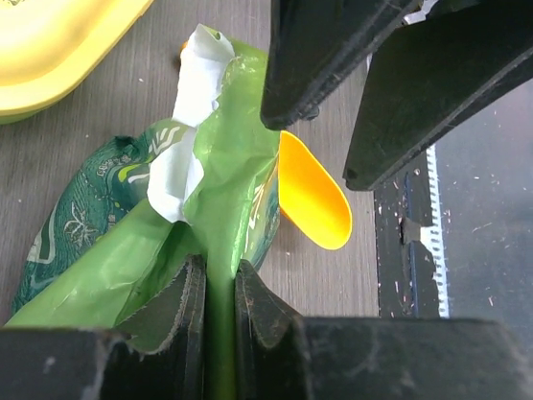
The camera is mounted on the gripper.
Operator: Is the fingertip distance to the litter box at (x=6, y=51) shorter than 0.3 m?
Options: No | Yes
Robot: Yes
